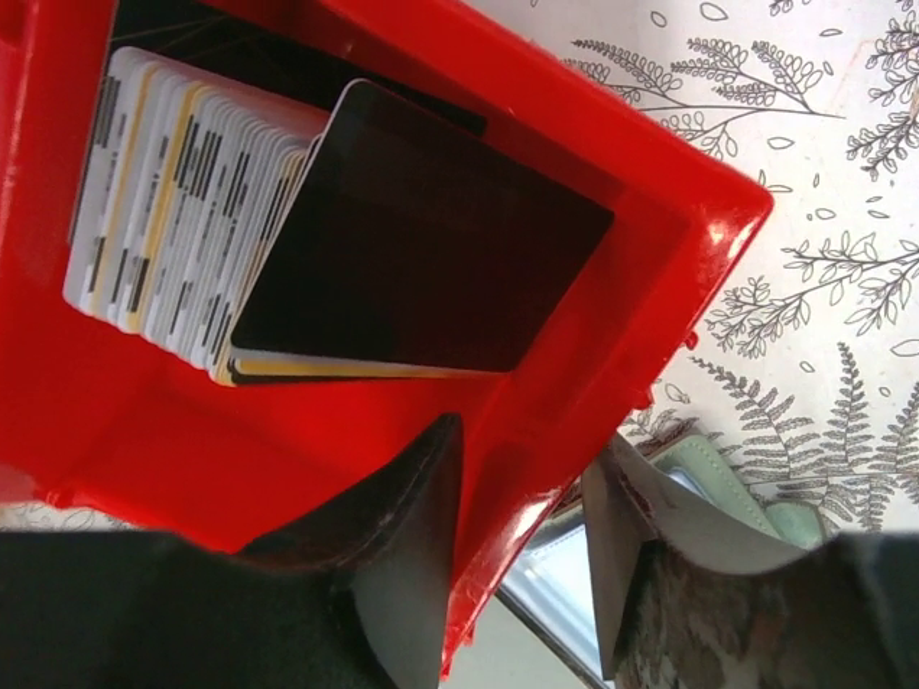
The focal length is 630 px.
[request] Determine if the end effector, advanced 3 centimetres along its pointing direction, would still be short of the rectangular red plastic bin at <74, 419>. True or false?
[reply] False.
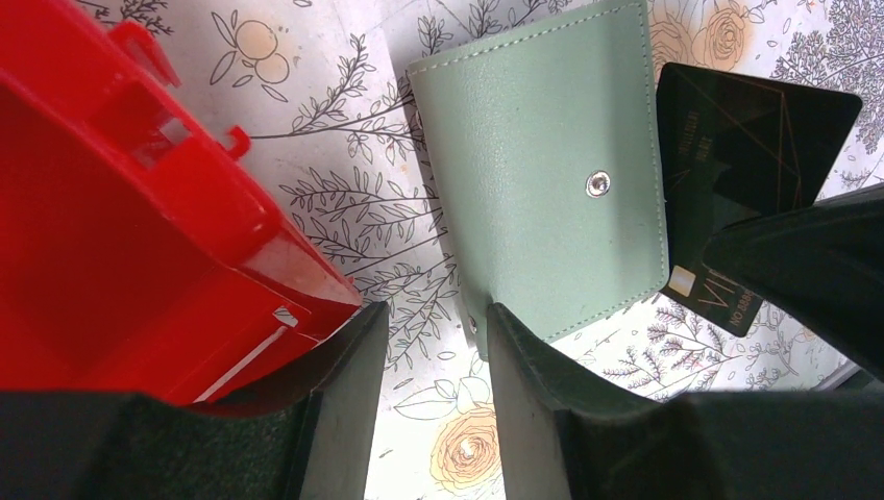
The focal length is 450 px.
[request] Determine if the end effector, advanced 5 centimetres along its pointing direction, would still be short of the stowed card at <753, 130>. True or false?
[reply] False.
